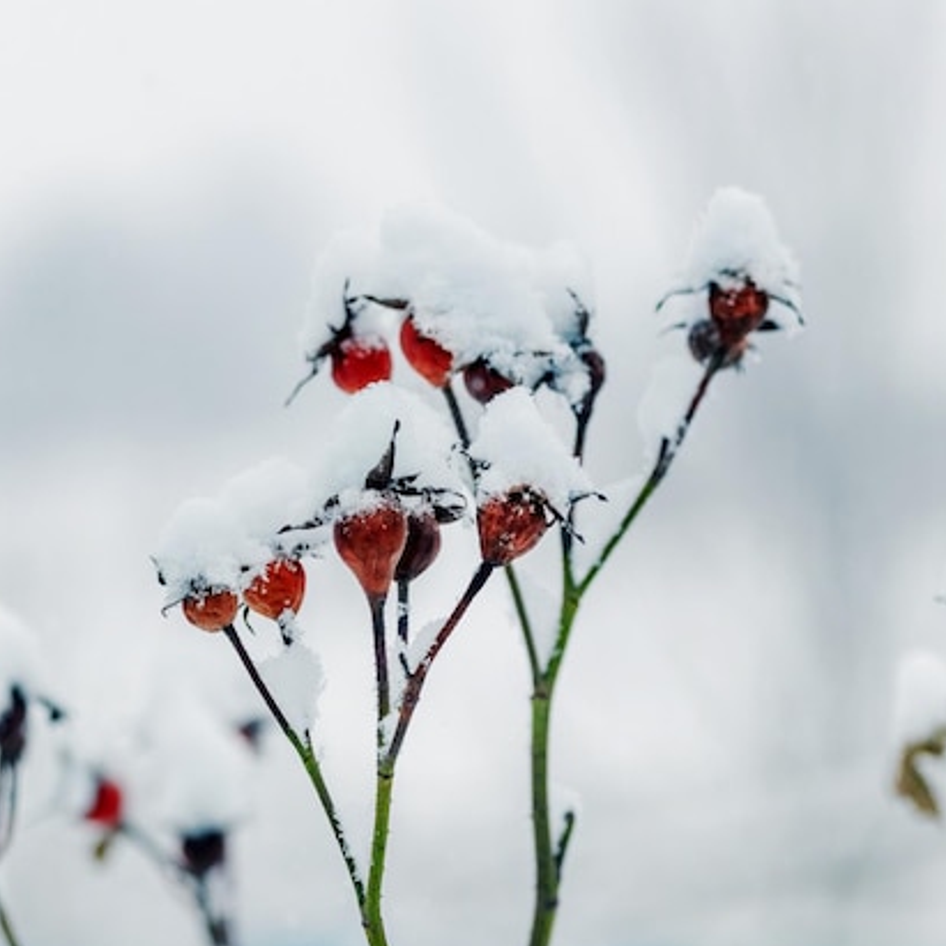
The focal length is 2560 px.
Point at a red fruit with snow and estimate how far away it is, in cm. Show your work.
Pixel: (371, 544)
Opposite edges: (367, 594), (380, 500)
Span in the image = sqrt((380 - 367)^2 + (594 - 500)^2) = 95 px
Actual span ≈ 1.7 cm
Distance = focal length * actual span / span in the image = 2560 * 1.7 / 95 = 45.8 cm
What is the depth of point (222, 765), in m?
0.627
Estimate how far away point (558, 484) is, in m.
0.453
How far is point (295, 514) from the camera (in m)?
0.457
